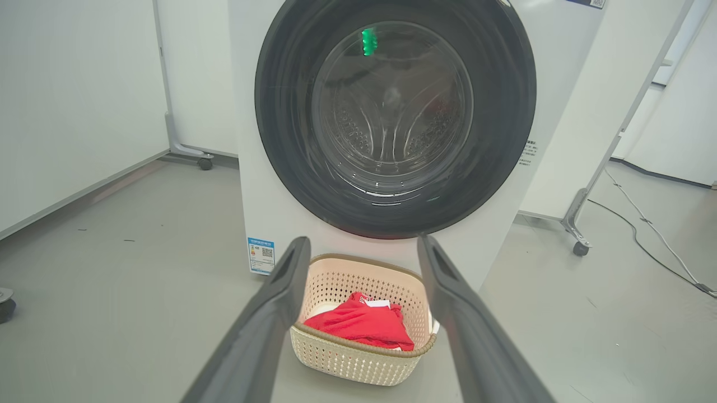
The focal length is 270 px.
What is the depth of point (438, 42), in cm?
44.0
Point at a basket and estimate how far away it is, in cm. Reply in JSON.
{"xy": [344, 275], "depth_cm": 64.1}
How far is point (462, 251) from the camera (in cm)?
61.7
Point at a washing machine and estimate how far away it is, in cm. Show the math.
Pixel: (401, 94)
Endpoints: (238, 144), (548, 144)
Size in pixels = 548 - 238 = 310 px
True size ≈ 58.1 cm
Distance from the camera = focal length × true size / size in pixels = 270 × 58.1 / 310 = 50.6 cm
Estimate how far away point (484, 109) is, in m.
0.467
